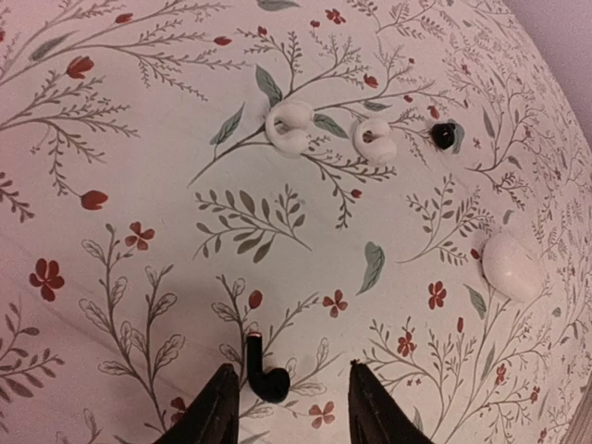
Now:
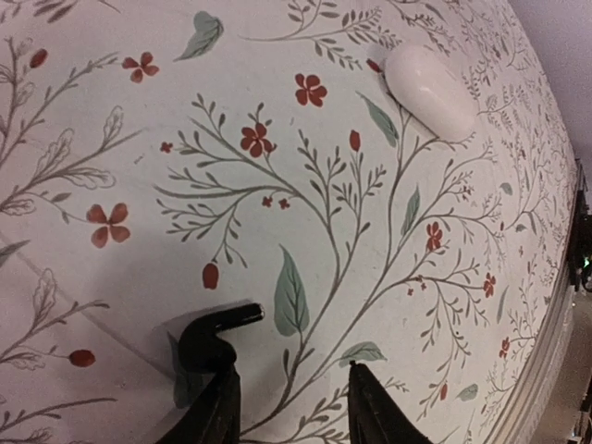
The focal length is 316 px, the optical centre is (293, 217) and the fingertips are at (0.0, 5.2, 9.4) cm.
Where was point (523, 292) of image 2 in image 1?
[561, 390]
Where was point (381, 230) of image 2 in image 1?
[469, 381]
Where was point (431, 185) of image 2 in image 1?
[503, 337]
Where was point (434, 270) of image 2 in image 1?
[498, 397]
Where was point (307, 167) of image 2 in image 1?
[432, 354]
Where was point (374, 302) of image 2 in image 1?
[459, 427]
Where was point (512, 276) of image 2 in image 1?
[554, 381]
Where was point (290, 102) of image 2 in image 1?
[425, 310]
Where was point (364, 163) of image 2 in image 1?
[464, 339]
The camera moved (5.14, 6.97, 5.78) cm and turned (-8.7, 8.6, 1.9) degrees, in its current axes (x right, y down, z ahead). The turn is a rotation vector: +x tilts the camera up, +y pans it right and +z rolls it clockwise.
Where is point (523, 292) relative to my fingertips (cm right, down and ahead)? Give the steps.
In image 1: (561, 390)
Lens distortion: too large to triangulate
Depth ≈ 21.3 cm
Right of the camera ≈ 19.4 cm
Down from the camera ≈ 6.3 cm
From the fingertips = (right, down, depth) - fingertips = (19.4, 6.3, 21.3) - (0.0, 5.2, 9.4) = (19.4, 1.1, 11.9) cm
Between the fingers? no
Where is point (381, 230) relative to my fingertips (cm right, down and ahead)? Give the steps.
In image 1: (469, 381)
Lens distortion: too large to triangulate
Depth ≈ 13.5 cm
Right of the camera = (x - centre x) × depth / focal length = (381 - 293) × 13.5 / 316 = 3.8 cm
Down from the camera = (y - centre y) × depth / focal length = (230 - 217) × 13.5 / 316 = 0.6 cm
From the fingertips = (right, down, depth) - fingertips = (3.8, 0.6, 13.5) - (0.0, 5.2, 9.4) = (3.8, -4.6, 4.1) cm
Between the fingers? no
